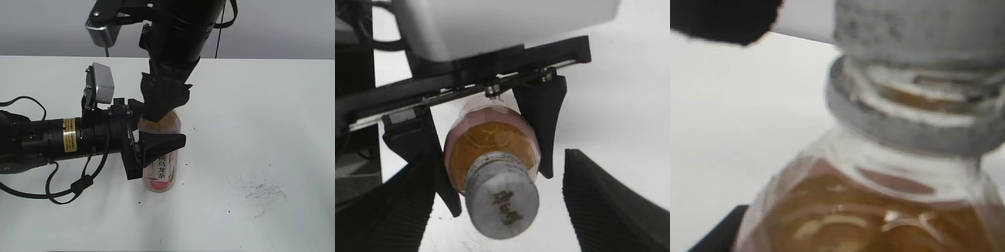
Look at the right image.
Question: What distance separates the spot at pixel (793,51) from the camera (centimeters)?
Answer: About 64.6 centimeters.

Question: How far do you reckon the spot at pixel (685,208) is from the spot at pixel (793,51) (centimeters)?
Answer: I'd say 36.0 centimeters.

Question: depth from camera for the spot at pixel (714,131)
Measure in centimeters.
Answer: Estimated at 43.5 centimeters.

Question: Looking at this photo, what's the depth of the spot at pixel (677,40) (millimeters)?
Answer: It's roughly 646 millimeters from the lens.

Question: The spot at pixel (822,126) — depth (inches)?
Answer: 18.1 inches, roughly.

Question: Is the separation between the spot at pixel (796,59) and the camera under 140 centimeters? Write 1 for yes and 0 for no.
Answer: 1

